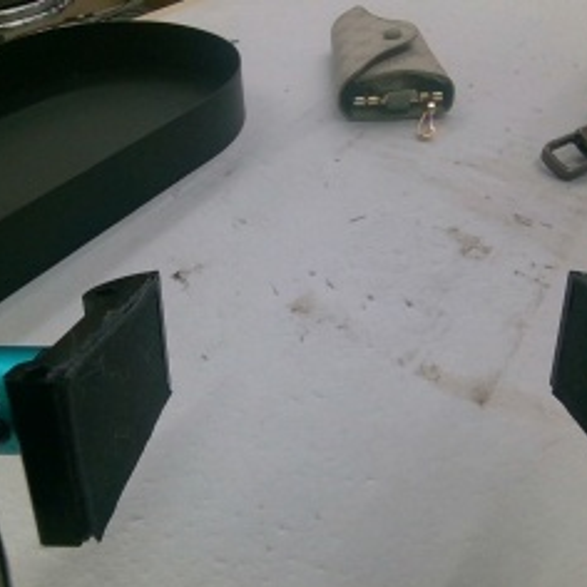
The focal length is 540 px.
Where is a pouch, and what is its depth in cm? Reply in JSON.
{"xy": [391, 65], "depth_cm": 28.4}
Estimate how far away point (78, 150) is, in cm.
27.8
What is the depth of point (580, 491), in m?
0.143
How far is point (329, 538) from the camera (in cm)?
13.5
